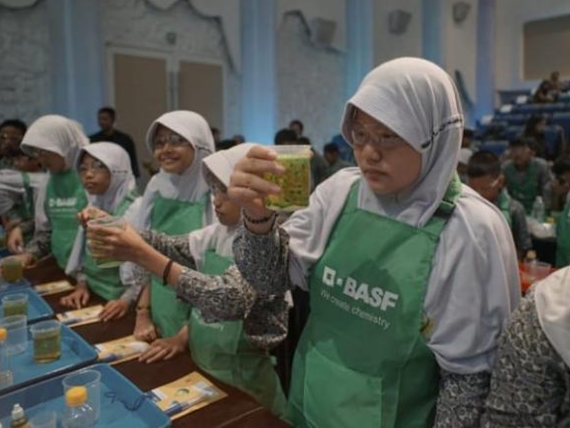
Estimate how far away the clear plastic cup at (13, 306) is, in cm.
191.1
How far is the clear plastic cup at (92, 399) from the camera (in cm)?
132.4
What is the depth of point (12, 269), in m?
2.396
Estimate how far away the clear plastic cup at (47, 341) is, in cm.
162.0
